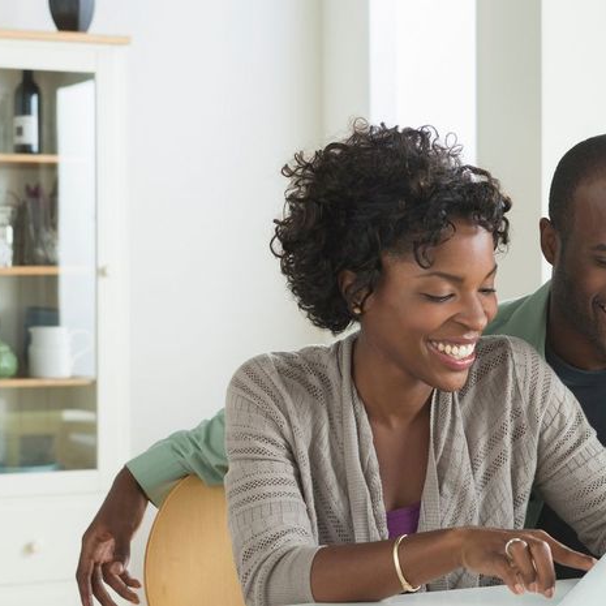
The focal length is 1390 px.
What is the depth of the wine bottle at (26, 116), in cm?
387.7
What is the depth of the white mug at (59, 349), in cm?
393.0
